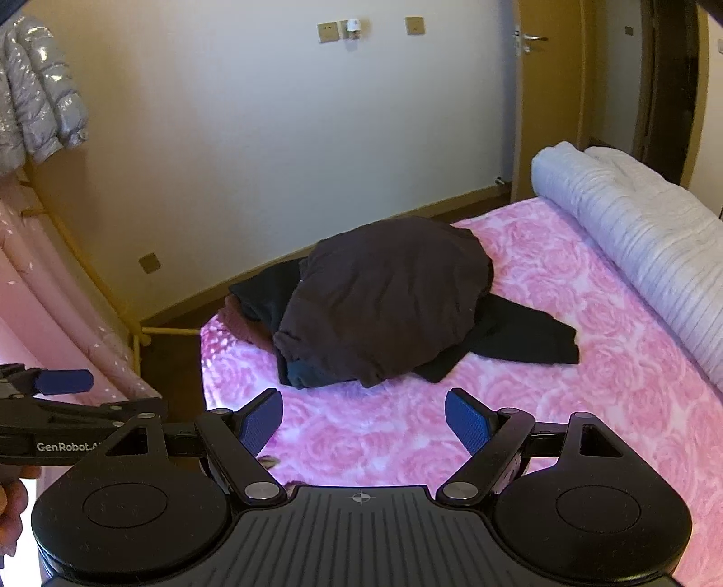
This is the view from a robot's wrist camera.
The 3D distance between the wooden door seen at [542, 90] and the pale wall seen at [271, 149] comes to 138.9cm.
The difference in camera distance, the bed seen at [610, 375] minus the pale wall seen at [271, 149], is -75.2cm.
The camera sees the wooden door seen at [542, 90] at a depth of 123.5cm.
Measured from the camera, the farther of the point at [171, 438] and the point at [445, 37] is the point at [445, 37].
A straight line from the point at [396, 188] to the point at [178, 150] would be 99.1cm long.
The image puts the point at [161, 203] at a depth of 114.8cm.
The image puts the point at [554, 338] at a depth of 50.7cm.
